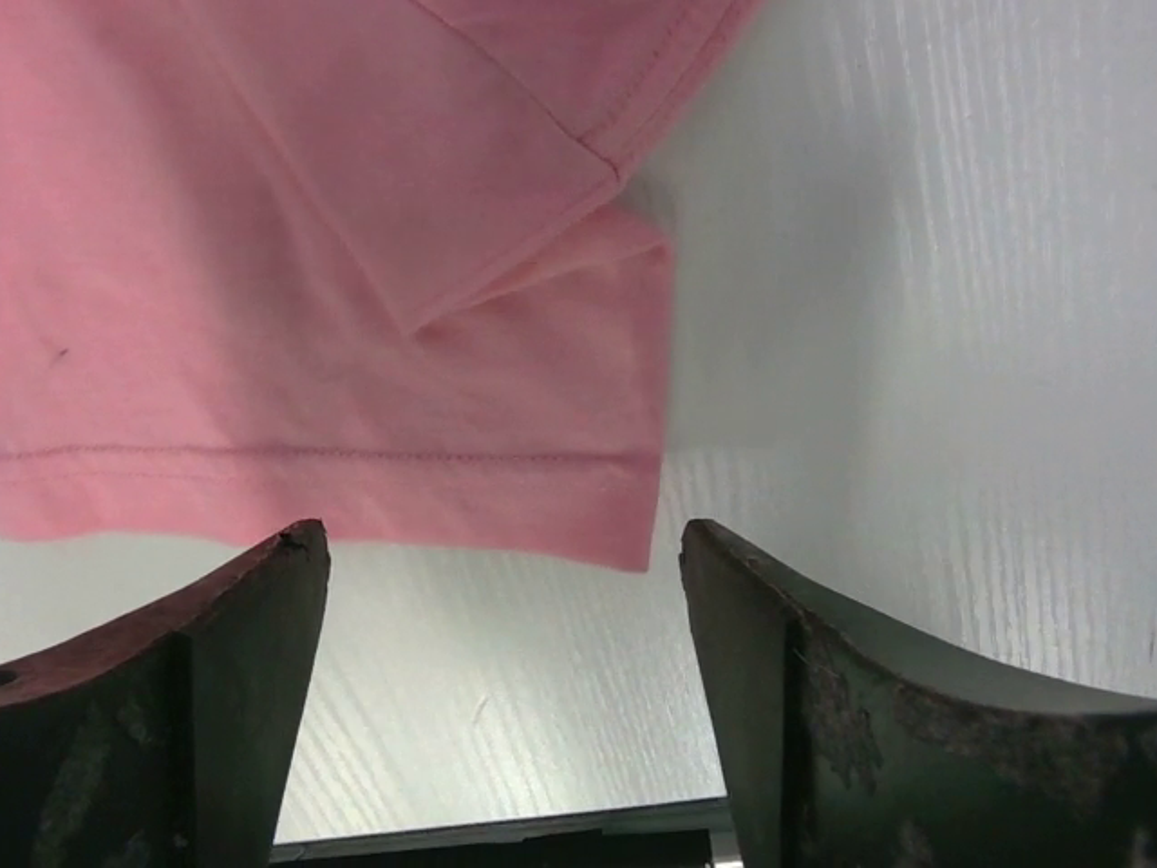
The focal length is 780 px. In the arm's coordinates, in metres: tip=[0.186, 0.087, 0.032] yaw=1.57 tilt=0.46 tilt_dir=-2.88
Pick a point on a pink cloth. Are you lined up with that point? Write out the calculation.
Pink cloth: at (226, 235)
Spot straight below the gripper: (522, 467)
Gap right in the picture ≈ -0.062 m
Gap up in the picture ≈ 0.051 m
Picture right, in the arm's axes = (cos(yaw), sin(yaw)) = (cos(1.57), sin(1.57)) = (0.001, 1.000)
Picture up, in the arm's axes = (-sin(yaw), cos(yaw)) = (-1.000, 0.001)
Move = gap right * picture right + gap up * picture up = -0.062 * (0.001, 1.000) + 0.051 * (-1.000, 0.001) = (-0.051, -0.062) m
New position = tip + move = (0.186, 0.087) + (-0.051, -0.062) = (0.135, 0.025) m
Distance to move = sqrt((-0.051)^2 + (-0.062)^2) = 0.080 m
Lined up (within 0.02 m)? 0.080 >= 0.02, so no
